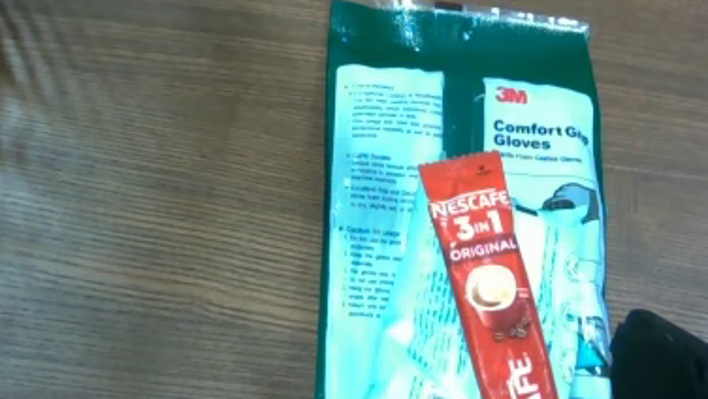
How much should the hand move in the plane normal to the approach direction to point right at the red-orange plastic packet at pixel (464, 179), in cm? 6.4cm right, then 5.0cm down
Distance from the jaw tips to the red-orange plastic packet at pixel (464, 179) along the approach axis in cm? around 13.5cm
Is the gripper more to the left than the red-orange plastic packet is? yes
